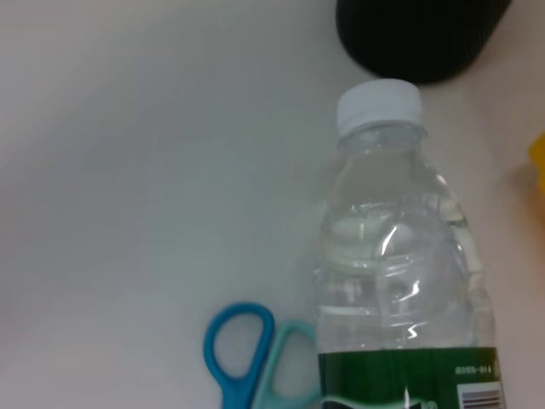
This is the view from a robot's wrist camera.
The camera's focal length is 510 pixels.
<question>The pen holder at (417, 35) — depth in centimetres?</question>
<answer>22.8 cm</answer>
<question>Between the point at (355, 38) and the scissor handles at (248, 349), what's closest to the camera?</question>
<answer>the scissor handles at (248, 349)</answer>
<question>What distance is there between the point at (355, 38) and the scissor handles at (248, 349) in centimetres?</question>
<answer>15.5 cm</answer>
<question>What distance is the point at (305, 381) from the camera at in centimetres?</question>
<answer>21.4 cm</answer>
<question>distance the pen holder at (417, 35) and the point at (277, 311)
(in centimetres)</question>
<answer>13.6 cm</answer>
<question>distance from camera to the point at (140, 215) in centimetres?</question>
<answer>23.8 cm</answer>
